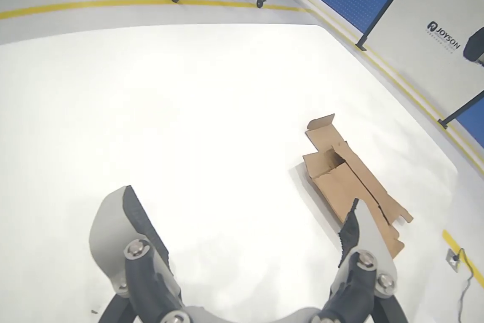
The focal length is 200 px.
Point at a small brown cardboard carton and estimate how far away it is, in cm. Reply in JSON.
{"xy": [346, 172], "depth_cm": 29.5}
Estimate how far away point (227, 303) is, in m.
0.185
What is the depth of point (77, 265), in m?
0.156
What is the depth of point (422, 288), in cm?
28.4
